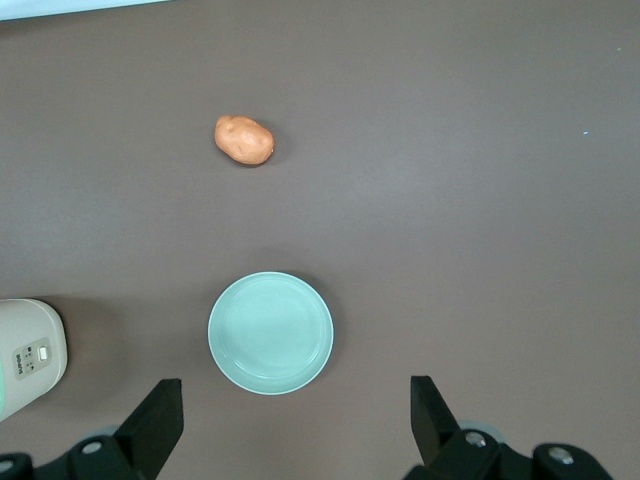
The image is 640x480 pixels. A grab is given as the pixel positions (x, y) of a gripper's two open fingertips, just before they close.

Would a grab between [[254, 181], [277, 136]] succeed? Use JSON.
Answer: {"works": false, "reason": "slips"}

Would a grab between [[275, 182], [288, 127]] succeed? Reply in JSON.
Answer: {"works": false, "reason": "misses"}

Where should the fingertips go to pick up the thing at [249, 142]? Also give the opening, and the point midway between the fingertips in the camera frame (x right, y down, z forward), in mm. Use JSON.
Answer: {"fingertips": [[232, 166], [257, 116]], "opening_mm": 85, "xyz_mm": [-122, -153, 593]}

